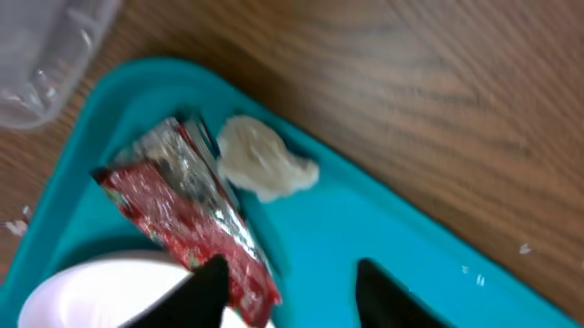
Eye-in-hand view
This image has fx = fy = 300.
> Suppose the white tissue and the wrapper trade spots. Would the white tissue then be the one farther left in the image?
Options: yes | no
yes
> From the camera's view, the space between the wrapper and the white tissue lies on which side of the wrapper, right or left?
Options: right | left
right
> Trimming one side off the image so that the white plate seen at (102,292) stays in, which side goes, the left or right?
Options: right | left
right
